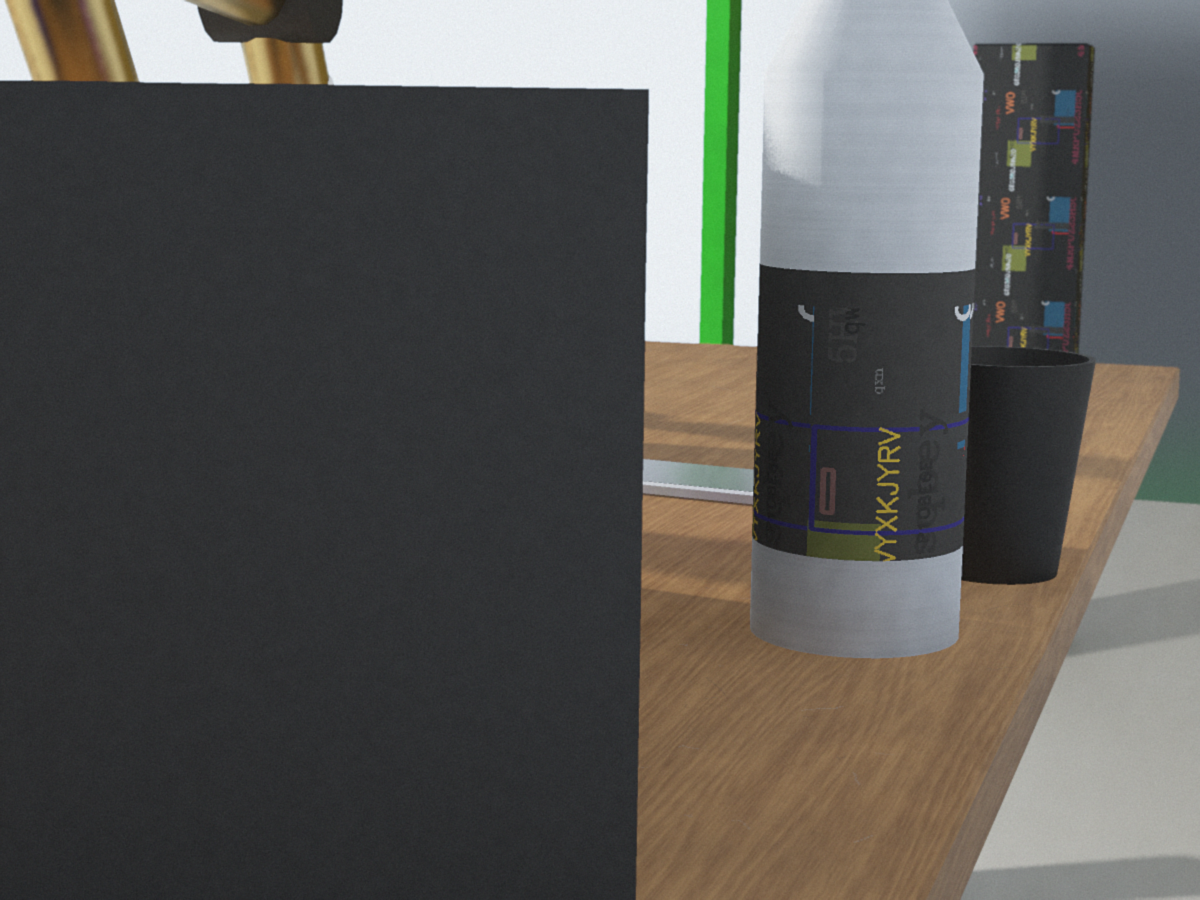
Measured point to point, the cup @ (1021, 460) and the point at (617, 515) are 43cm apart.
The Euclidean distance from the point at (34, 400) to the point at (875, 318) measures 36cm.
The camera sees the point at (101, 558) at a depth of 52cm.
Measured from the camera, the cup @ (1021, 460) sits behind the point at (875, 318) by 14cm.
The scene depth at the point at (444, 419) is 51cm.
